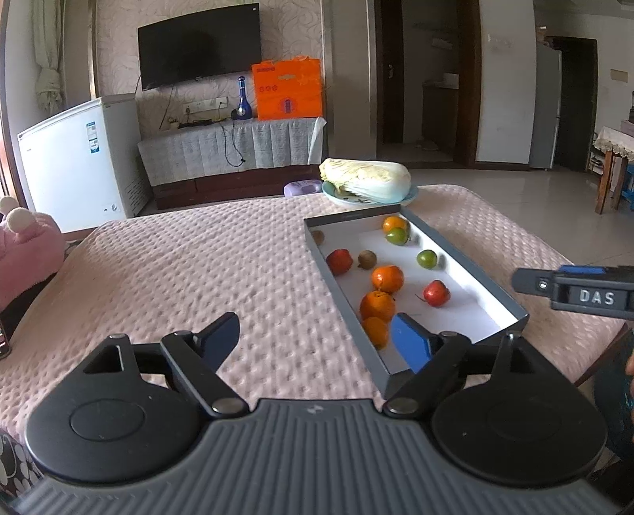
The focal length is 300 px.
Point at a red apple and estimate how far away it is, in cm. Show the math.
Pixel: (436, 294)
Opposite edges: (427, 303), (445, 285)
Size in the image = √((445 − 427)² + (303 − 285)²) = 25 px
Real size ≈ 2.9 cm
Distance from the camera = focal length × real size ÷ size in the image = 300 × 2.9 ÷ 25 = 34.8 cm
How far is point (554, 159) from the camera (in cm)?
279.3
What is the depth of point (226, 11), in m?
1.52
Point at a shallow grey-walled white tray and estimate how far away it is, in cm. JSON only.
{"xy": [478, 310], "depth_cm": 31.8}
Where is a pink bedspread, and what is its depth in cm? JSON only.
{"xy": [146, 277], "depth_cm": 41.1}
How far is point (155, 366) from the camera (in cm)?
8.4
